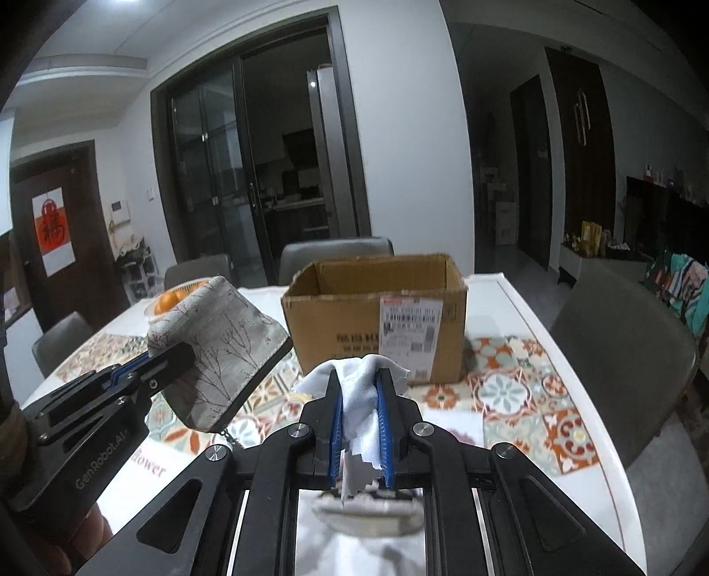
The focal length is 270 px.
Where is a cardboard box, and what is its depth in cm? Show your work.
Position in the image: (331, 302)
Edge pixels: (285, 318), (465, 318)
Apparent span = 465 − 285 = 180 px
Real span ≈ 22.6 cm
Depth = focal length × real span / apparent span = 270 × 22.6 / 180 = 33.9 cm
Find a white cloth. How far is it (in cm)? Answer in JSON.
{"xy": [355, 372], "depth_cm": 12.4}
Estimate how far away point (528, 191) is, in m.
2.584
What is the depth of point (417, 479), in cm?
6.2
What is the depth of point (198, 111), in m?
1.341
